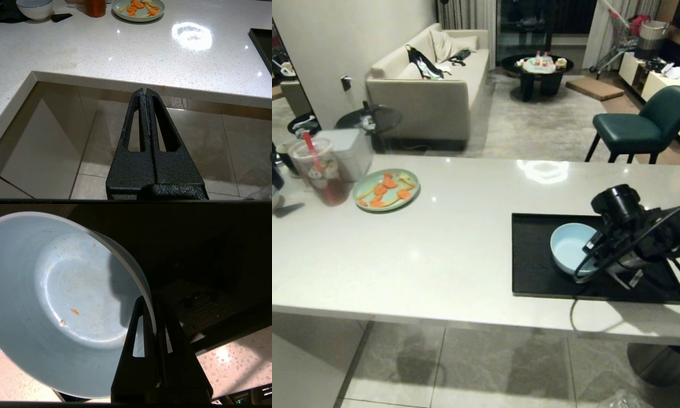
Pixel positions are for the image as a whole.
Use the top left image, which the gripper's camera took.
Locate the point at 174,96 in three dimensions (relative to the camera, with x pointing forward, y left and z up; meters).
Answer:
(0.482, -0.098, 0.015)

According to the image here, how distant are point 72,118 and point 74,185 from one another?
497mm

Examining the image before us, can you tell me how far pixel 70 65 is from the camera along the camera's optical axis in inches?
19.14

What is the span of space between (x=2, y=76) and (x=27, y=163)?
256 millimetres

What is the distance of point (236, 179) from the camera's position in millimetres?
1182

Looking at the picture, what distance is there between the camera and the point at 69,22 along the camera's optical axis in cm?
63.5

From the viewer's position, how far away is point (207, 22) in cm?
68.8

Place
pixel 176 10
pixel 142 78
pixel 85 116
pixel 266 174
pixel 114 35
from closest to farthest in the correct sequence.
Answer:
pixel 142 78, pixel 114 35, pixel 176 10, pixel 85 116, pixel 266 174

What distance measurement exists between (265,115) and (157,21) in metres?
1.36

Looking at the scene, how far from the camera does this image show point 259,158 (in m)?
1.29

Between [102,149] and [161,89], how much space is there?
2.983 ft

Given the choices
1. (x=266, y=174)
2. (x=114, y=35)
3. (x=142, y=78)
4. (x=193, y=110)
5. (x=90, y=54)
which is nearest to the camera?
(x=142, y=78)

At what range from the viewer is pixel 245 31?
25.86 inches

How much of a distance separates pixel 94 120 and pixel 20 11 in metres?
0.93

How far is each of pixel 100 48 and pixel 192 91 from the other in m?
0.29

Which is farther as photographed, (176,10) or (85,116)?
(85,116)

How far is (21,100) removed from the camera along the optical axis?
1.401 ft

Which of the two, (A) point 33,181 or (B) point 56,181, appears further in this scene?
(B) point 56,181

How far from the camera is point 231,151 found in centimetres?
131.1

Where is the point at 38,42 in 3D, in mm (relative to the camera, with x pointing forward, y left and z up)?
(547, 294, 180)

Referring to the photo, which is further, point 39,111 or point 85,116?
point 85,116

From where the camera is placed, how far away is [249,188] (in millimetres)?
1151

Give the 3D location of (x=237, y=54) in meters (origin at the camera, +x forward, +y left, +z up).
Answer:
(0.561, -0.299, 0.139)
